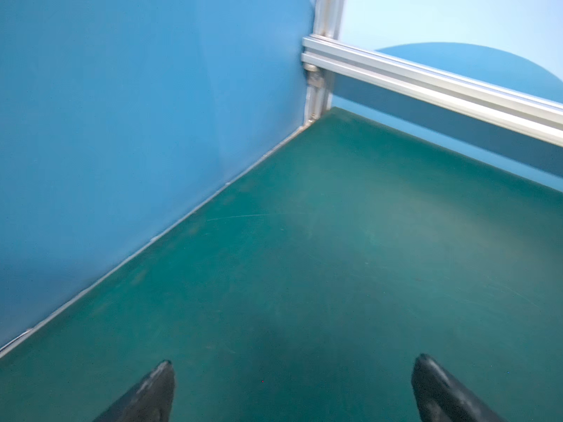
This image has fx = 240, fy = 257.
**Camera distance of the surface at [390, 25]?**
around 32.7cm

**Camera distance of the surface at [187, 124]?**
around 25.1cm

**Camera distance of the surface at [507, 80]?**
around 28.6cm

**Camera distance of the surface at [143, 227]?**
around 24.9cm

